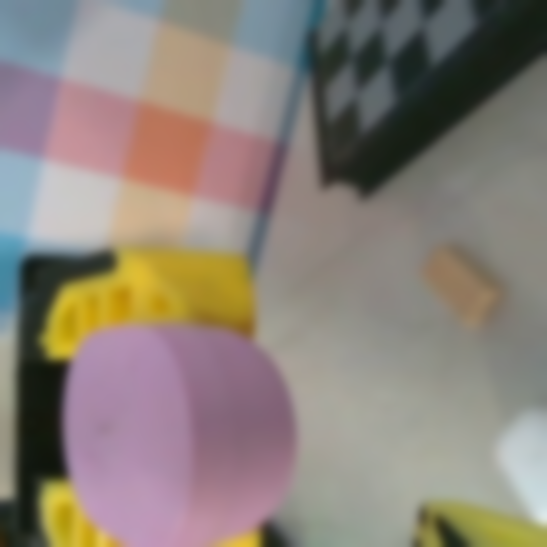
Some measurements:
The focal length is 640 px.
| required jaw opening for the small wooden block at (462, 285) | 35 millimeters. |
